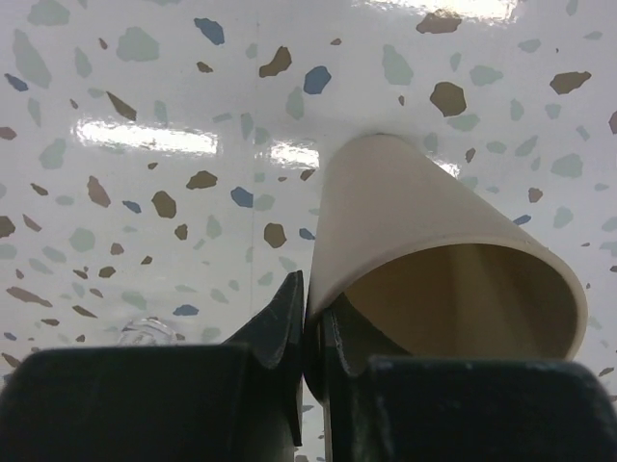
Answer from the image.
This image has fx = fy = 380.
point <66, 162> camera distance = 221 millimetres
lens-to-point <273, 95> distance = 201 millimetres
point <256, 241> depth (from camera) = 250 millimetres
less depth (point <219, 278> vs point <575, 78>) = Point <575, 78>
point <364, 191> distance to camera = 142 millimetres
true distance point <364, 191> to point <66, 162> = 185 millimetres
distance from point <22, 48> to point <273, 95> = 127 millimetres
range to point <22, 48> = 189 millimetres
